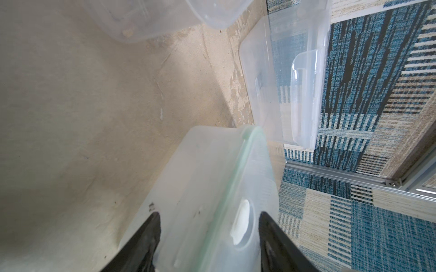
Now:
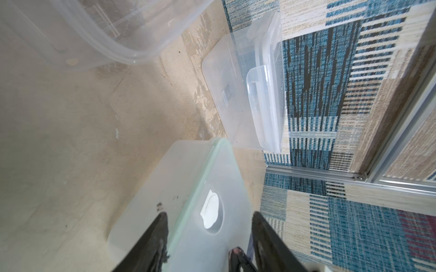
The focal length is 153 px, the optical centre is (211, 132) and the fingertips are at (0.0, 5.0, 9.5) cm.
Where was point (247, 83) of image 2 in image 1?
[291, 70]
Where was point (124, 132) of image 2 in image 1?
[167, 113]
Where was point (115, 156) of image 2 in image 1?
[158, 137]
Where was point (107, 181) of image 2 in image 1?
[150, 162]
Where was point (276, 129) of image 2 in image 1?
[315, 123]
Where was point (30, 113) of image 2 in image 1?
[88, 84]
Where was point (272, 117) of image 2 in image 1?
[313, 109]
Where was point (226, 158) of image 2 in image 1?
[259, 153]
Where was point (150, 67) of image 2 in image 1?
[193, 45]
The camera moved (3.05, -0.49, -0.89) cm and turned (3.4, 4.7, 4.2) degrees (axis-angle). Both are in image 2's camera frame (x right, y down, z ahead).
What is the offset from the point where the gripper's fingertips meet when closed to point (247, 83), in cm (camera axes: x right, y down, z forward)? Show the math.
Same point in image 1: (291, 70)
Lens distortion: small
Corrected for the turn = (291, 70) rotated by (-3.4, -4.7, -4.2) degrees = (270, 77)
Shift in x = 270 - 247 = 23 px
Pixels from centre = 270 - 211 = 59 px
Depth = (focal length · move right - pixels from centre · move ahead) / shift = (153 · 3.05 - 59 · (-0.89)) / 23 = (466.65 - (-52.51)) / 23 = 519.16 / 23 = 22.6 cm
Right of the camera ≈ 5.3 cm
Down from the camera ≈ -6.8 cm
Offset = (right, down, depth) - fingertips = (5.3, -6.8, 22.6) - (0.0, 5.0, 9.5) = (5.3, -11.8, 13.1) cm
Is that point where the fingertips would close? no
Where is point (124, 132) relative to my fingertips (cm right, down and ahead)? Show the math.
Same point in image 1: (167, 113)
Lens distortion: small
Corrected for the turn = (167, 113) rotated by (-3.4, -4.7, -4.2) degrees = (152, 126)
Shift in x = 152 - 124 = 28 px
Pixels from centre = 152 - 211 = -59 px
Depth = (focal length · move right - pixels from centre · move ahead) / shift = (153 · 3.05 - (-59) · (-0.89)) / 28 = (466.65 - 52.51) / 28 = 414.14 / 28 = 14.8 cm
Right of the camera = (x - centre x) · depth / focal length = (124 - 211) · 14.8 / 153 = -8.4 cm
Down from the camera = (y - centre y) · depth / focal length = (132 - 132) · 14.8 / 153 = 0.0 cm
Offset = (right, down, depth) - fingertips = (-8.4, 0.0, 14.8) - (0.0, 5.0, 9.5) = (-8.4, -5.0, 5.3) cm
Is that point where the fingertips would close? no
